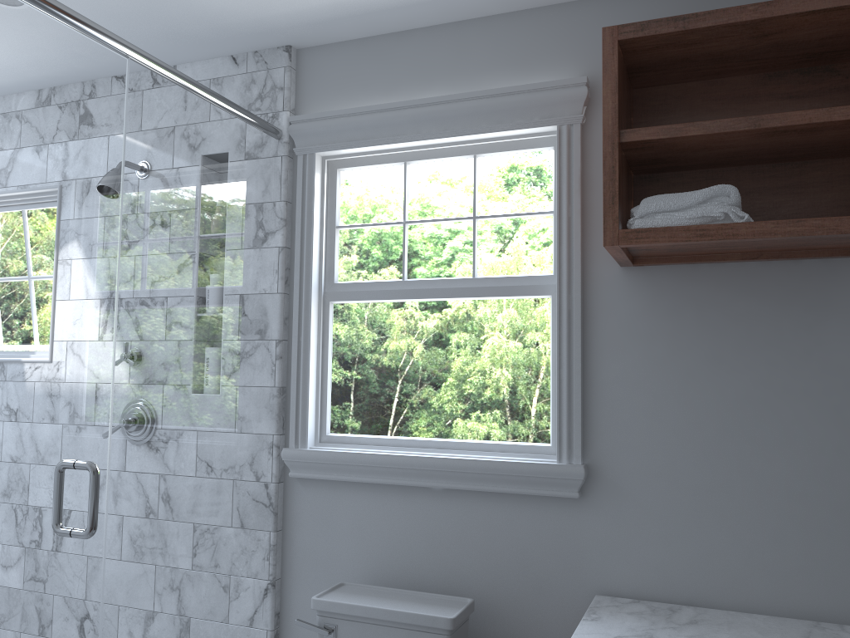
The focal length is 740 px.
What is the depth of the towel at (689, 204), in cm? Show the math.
Edge pixels: (627, 222), (749, 214)
Actual span ~ 31.8 cm
Span in pixels = sqrt((749 - 627)**2 + (222 - 214)**2) = 122 px
Depth = focal length * actual span / span in pixels = 740 * 31.8 / 122 = 192.9 cm
